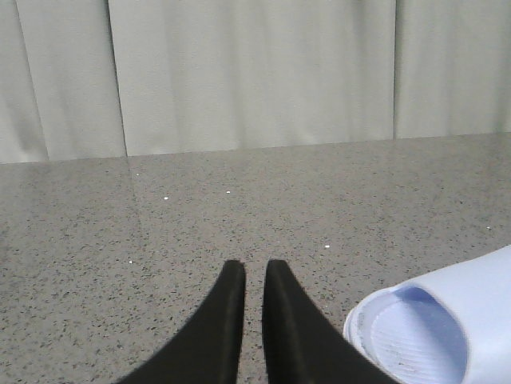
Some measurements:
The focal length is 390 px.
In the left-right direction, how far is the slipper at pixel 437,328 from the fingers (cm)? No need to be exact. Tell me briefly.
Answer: That's 10 centimetres to the right.
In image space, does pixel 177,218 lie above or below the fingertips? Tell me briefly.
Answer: Pixel 177,218 appears above the fingertips in the picture.
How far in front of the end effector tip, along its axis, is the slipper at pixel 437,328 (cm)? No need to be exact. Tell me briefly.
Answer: Approximately 8 centimetres.
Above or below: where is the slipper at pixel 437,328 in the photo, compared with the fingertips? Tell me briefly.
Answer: In the photo, the slipper at pixel 437,328 is below the fingertips.
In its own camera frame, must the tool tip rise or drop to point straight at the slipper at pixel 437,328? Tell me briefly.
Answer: Looks like down.
